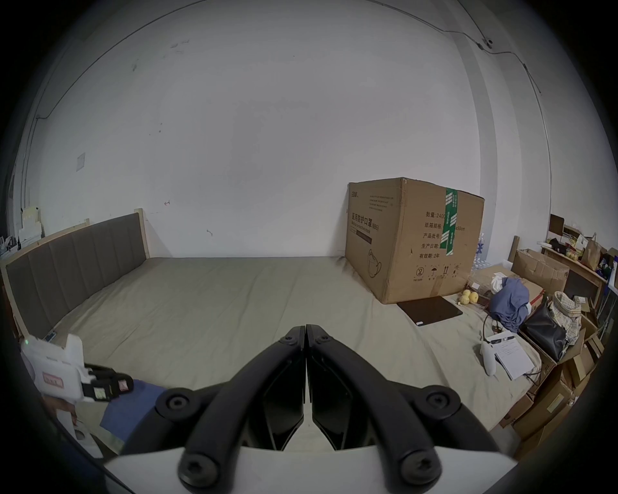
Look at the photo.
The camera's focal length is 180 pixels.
**Question:** The spot at pixel (174, 357) is how far from the camera in mm? A rough figure will do.
**Answer:** about 361 mm

**Question:** Is it the spot at pixel (358, 316) or the spot at pixel (329, 250) that's closer to the camera?
**Answer:** the spot at pixel (358, 316)

**Question:** From the camera's viewpoint, is the spot at pixel (240, 328) closer in than the spot at pixel (190, 376)?
**Answer:** no

**Question:** Distance from camera: which is greater, the spot at pixel (330, 115) or the spot at pixel (460, 226)?
**Answer:** the spot at pixel (330, 115)

**Question:** What's the 3D distance the spot at pixel (358, 316) to the spot at pixel (330, 115) in mm? A rough figure will do.
**Answer:** about 1153 mm

**Question:** Let me check the distance from the spot at pixel (190, 376) to the spot at pixel (174, 357). Use mm. A rough figure will do.
**Answer:** about 92 mm

